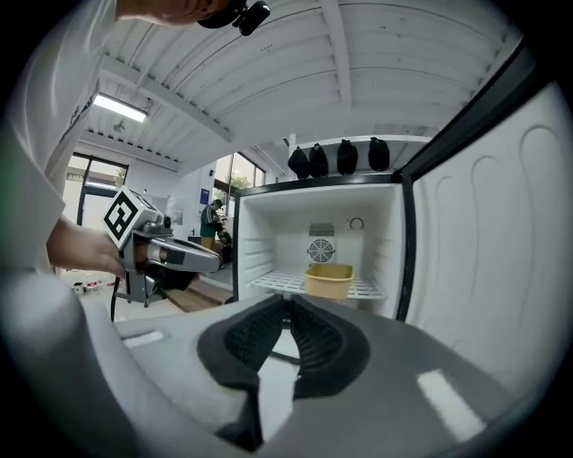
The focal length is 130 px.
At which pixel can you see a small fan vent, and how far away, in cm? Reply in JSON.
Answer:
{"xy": [322, 250], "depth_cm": 45.9}

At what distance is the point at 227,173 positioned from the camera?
435.6 centimetres

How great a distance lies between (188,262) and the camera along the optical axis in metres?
0.159

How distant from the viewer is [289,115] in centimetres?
161.3

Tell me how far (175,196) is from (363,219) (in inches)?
150.86

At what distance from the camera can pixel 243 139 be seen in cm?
200.3

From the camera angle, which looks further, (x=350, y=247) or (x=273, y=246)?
(x=273, y=246)

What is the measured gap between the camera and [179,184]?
2.788m

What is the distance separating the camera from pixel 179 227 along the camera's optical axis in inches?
102.69

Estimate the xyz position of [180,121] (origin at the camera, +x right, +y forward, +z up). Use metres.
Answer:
(-1.696, 1.467, 1.674)

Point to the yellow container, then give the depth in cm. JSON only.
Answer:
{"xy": [329, 280], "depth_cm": 26.5}

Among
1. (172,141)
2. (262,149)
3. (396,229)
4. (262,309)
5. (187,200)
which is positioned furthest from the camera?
(262,149)

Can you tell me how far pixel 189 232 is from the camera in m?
3.052

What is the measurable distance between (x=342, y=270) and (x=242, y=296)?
1.020 ft

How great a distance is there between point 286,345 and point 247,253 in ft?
0.930

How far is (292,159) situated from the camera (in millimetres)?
942

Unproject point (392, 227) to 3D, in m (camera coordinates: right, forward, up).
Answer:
(0.223, 0.243, -0.003)

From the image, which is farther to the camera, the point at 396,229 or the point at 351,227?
the point at 351,227

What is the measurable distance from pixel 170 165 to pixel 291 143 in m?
3.239
